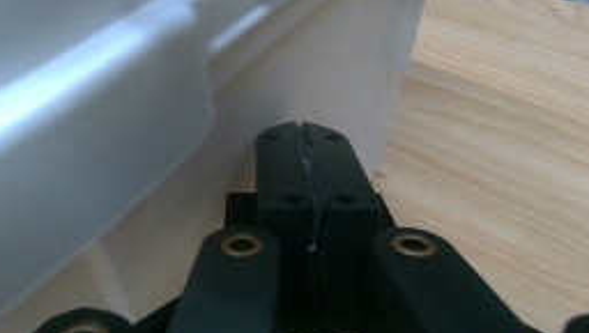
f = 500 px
The estimated depth of the point at column 293, row 315 from the camera is 83 millimeters.
The extra depth of the point at column 415, row 182 over the point at column 387, row 276 is 142 millimeters.
Measured from the camera, the farther of the point at column 567, row 177 and the point at column 265, row 86 is the point at column 567, row 177.
